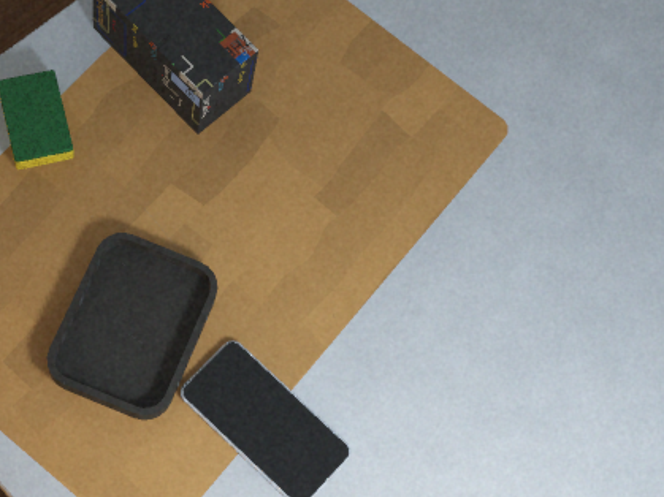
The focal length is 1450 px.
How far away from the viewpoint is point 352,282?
1371 millimetres

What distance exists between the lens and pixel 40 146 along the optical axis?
1.35 m

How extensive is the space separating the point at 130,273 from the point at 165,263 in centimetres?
3.4

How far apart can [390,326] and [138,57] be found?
0.35m

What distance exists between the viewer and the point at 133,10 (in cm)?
133.5

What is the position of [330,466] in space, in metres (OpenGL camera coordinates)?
(-0.002, -0.195, -1.301)

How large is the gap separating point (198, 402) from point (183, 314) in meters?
0.09

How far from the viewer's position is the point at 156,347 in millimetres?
1321

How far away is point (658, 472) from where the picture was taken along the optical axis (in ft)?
4.43

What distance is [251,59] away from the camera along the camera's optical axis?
4.411 ft

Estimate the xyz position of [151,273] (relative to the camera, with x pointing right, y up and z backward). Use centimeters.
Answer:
(-16.8, -2.3, -134.4)

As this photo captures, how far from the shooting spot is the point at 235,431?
1300 millimetres

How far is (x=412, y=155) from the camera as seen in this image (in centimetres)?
142.4

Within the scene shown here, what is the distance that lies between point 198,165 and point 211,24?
139 mm
